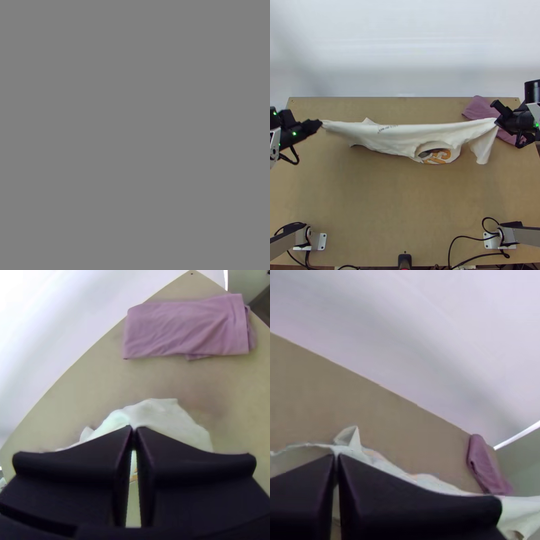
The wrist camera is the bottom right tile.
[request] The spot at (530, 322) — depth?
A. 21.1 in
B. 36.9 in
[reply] A.
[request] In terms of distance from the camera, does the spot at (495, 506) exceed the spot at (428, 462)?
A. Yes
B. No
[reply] B.
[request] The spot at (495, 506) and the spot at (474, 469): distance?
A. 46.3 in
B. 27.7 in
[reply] B.
